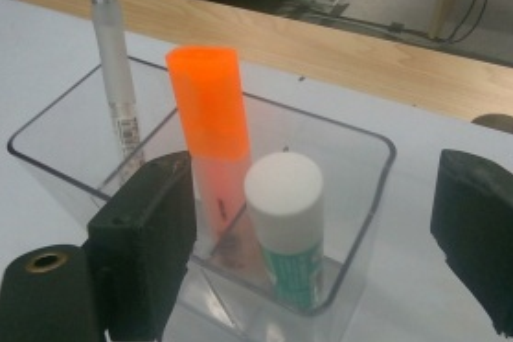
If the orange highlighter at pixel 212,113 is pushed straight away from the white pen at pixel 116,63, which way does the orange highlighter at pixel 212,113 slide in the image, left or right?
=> Right.
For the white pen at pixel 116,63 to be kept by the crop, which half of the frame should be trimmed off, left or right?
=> Right.
